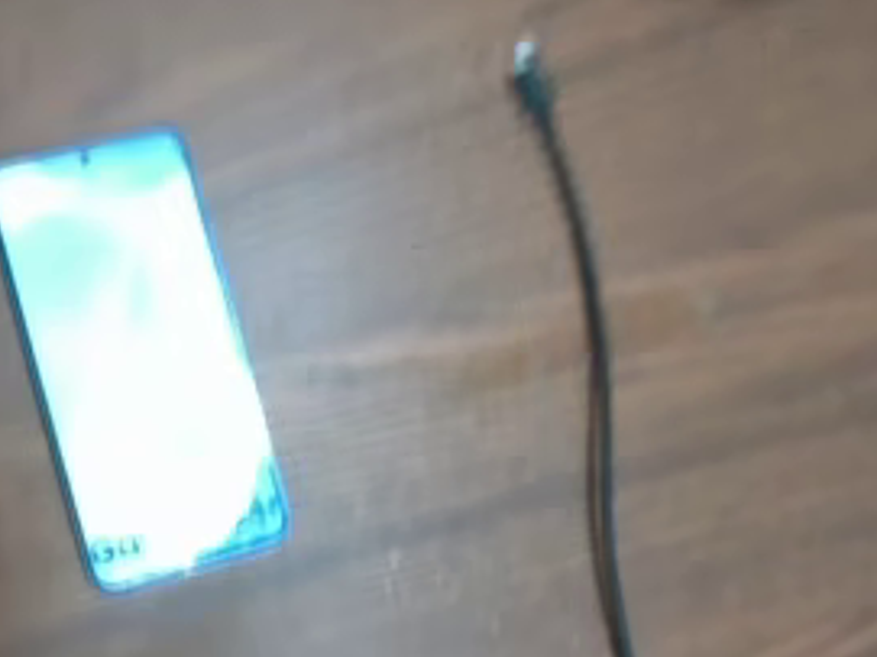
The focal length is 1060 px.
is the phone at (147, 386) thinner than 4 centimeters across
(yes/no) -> no
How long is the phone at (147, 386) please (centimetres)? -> 15.9 centimeters
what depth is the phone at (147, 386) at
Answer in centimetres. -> 38.1 centimeters
